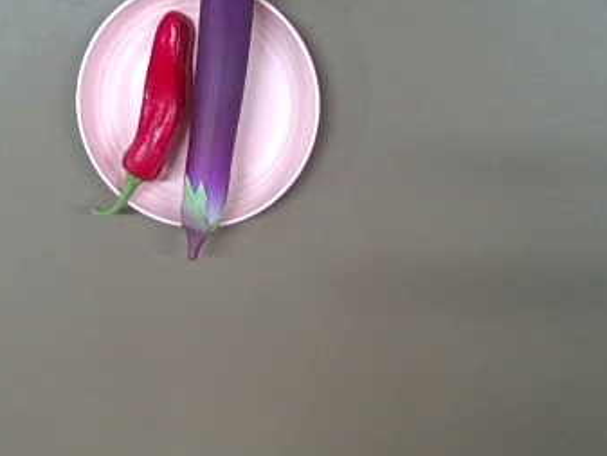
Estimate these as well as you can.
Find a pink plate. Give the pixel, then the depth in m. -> [280, 82], 0.574m
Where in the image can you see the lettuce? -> No lettuce in view, so I can't say.
